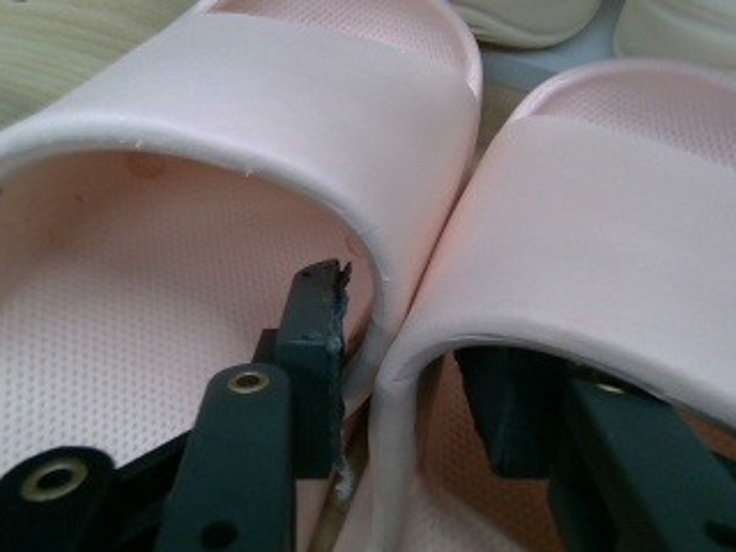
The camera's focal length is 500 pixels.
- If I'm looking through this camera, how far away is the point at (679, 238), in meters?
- 0.088 meters
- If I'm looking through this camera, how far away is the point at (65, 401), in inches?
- 4.7 inches
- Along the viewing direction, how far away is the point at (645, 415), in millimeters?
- 67 millimeters
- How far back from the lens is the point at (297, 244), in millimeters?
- 169 millimeters
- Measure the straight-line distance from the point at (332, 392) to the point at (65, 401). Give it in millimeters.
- 78 millimeters
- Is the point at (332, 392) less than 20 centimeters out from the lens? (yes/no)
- yes
